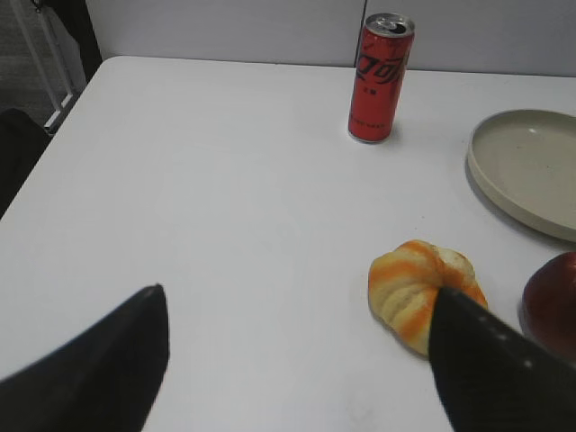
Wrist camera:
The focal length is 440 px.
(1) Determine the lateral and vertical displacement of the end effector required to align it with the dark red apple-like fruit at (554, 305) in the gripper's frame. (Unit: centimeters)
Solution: 18 cm to the right and 10 cm down
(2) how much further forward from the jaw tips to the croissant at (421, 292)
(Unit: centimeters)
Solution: around 17 cm
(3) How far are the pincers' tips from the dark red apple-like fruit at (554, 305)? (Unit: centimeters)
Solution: around 27 cm
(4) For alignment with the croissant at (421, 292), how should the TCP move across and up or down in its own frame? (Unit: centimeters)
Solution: 9 cm to the right and 10 cm down
